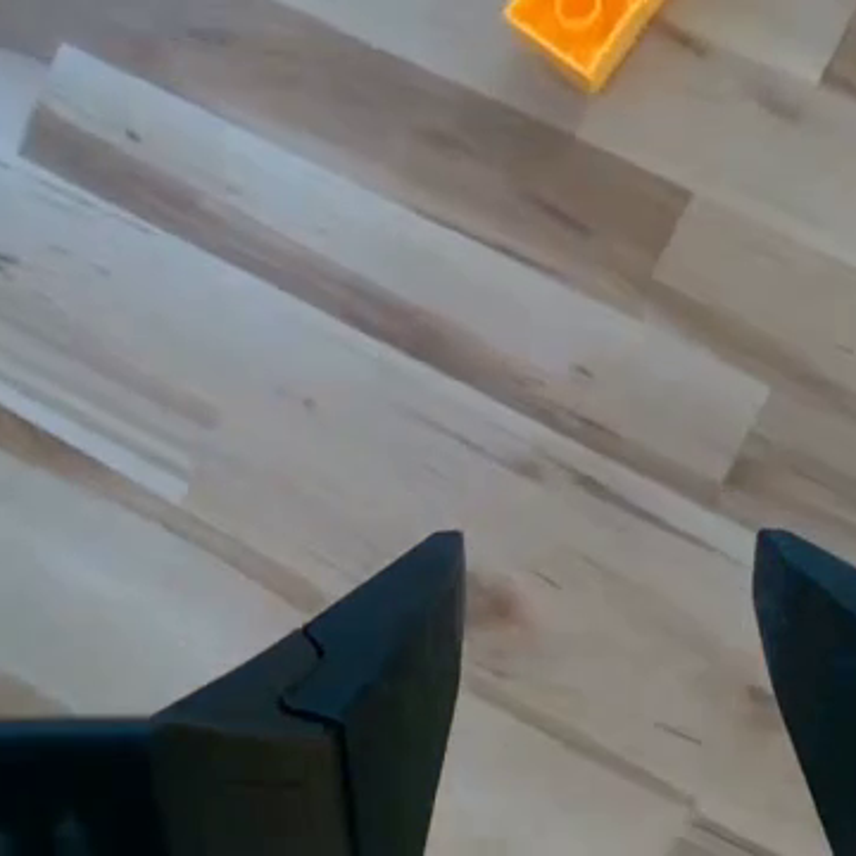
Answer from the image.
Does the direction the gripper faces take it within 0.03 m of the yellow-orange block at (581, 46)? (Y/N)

N

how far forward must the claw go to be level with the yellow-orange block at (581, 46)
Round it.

About 15 cm, forward only.

